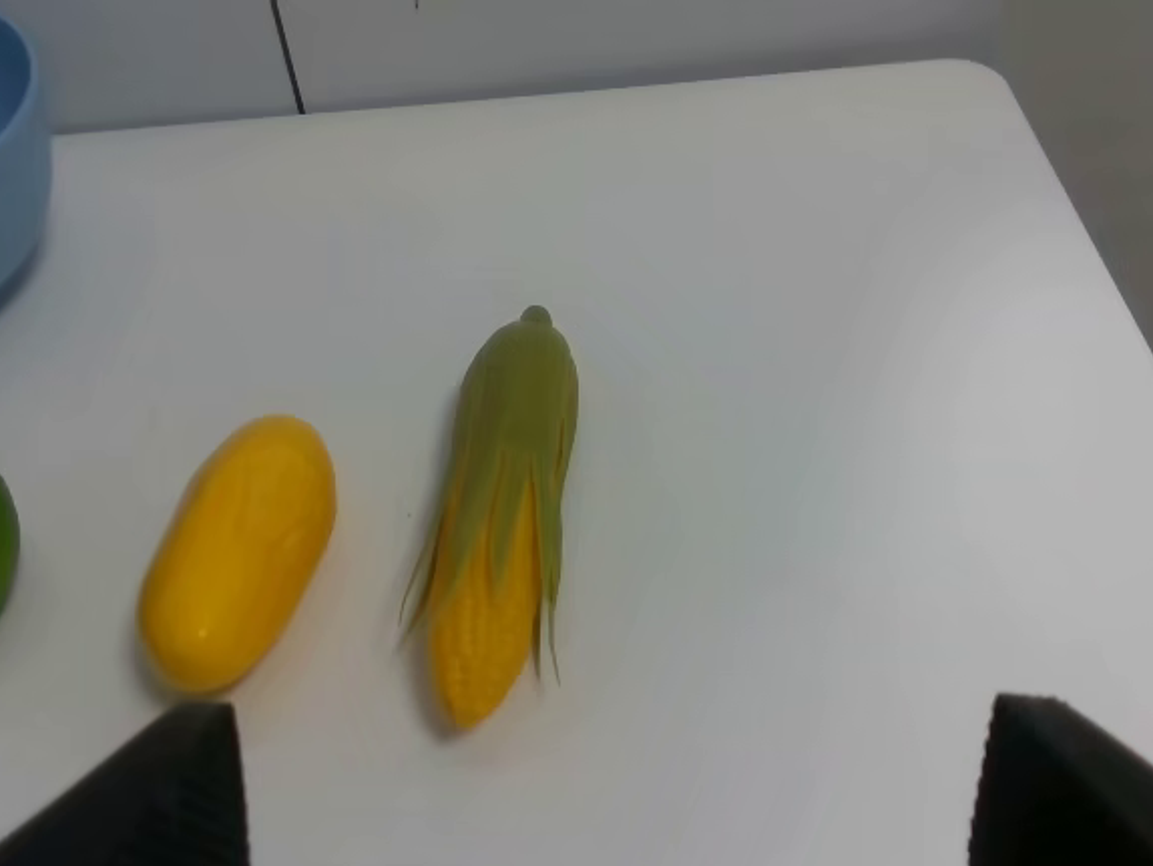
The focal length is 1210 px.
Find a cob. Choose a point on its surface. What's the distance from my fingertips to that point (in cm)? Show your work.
Where the fingertips would meet: pixel (627, 800), depth ≈ 12.0 cm
Cob: pixel (489, 563), depth ≈ 42.5 cm
Ahead = object depth − fingertip depth = 42.5 − 12.0 = 30.5 cm
Right of the fingertips ≈ -3.7 cm
Down from the fingertips ≈ -0.5 cm
Straight-line distance = √(ahead² + right² + down²) = √(30.5² + (-3.7)² + (-0.5)²) = 30.7 cm
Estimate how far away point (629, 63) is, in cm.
67.0
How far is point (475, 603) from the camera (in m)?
0.417
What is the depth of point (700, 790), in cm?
40.9
